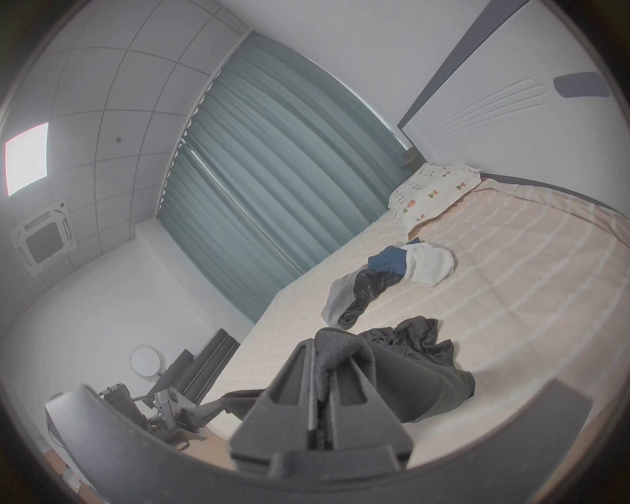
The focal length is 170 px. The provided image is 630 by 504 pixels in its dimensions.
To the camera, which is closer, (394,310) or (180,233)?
(394,310)

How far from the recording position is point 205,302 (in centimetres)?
250.6

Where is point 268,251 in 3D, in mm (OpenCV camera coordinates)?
(-583, -11, 2096)

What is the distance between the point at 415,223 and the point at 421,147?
690 millimetres

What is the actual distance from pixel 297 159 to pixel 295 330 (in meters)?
1.510

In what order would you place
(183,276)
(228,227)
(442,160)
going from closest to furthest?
(442,160) → (228,227) → (183,276)

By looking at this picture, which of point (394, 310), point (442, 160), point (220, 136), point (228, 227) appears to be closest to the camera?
point (394, 310)

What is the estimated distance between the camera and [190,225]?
2302mm

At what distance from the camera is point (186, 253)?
8.567 ft

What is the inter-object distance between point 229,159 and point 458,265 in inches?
87.56

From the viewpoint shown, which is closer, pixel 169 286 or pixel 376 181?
pixel 376 181

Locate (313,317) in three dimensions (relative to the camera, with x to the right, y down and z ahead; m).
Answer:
(-0.006, 0.327, 0.820)

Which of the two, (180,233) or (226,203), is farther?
(180,233)

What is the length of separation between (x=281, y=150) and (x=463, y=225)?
1.666m

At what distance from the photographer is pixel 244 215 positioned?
6.454ft

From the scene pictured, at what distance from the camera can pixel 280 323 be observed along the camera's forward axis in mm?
1091

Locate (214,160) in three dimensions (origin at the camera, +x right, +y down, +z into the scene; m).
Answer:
(-1.229, -1.125, 1.749)

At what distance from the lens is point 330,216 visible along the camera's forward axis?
1.721 meters

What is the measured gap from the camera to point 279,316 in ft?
3.946

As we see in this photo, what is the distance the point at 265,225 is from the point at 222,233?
0.741 metres

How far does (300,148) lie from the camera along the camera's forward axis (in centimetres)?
150.1

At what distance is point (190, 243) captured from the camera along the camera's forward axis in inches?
97.41

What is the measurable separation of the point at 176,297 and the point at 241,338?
134.3 cm
